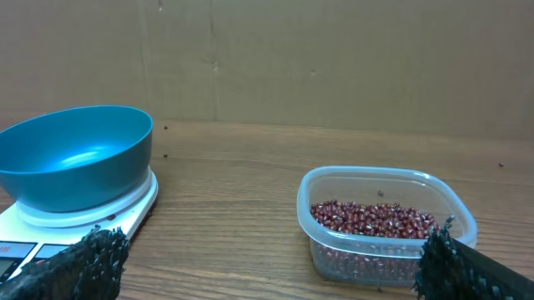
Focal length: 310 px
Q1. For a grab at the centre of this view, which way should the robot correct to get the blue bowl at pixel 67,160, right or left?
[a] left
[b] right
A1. a

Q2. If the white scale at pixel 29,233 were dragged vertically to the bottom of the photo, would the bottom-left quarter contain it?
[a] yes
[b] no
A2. a

